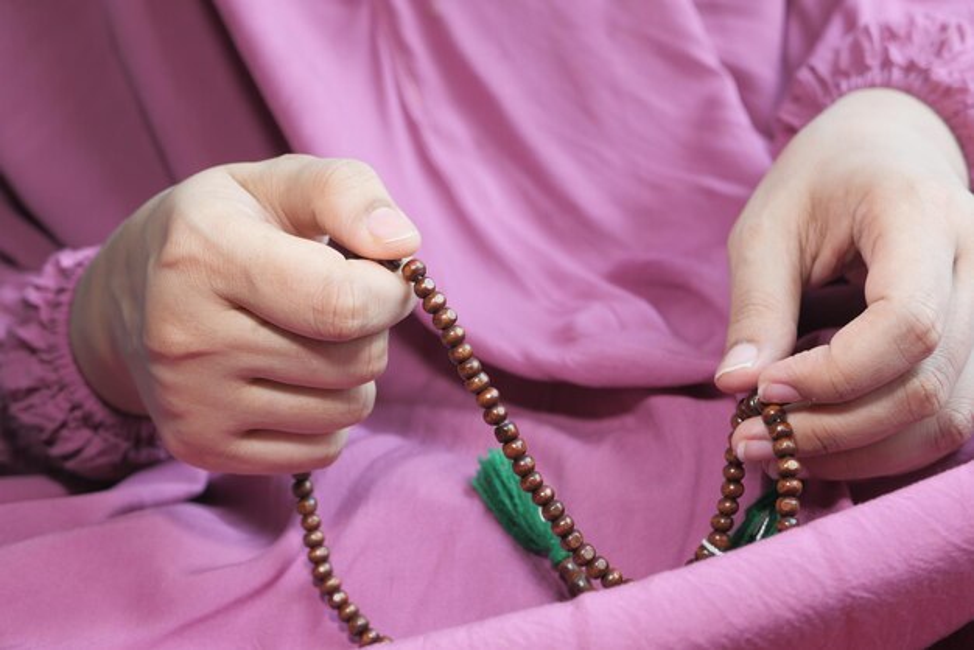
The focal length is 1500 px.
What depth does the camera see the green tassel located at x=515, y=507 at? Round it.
48 centimetres
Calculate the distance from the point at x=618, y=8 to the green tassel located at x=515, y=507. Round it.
21 centimetres
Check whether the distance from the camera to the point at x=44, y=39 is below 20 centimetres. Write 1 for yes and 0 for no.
0
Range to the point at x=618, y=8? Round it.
58 centimetres
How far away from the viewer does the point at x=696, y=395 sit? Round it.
52 centimetres
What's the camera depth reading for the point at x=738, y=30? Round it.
59 centimetres
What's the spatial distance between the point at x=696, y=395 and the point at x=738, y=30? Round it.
16 centimetres
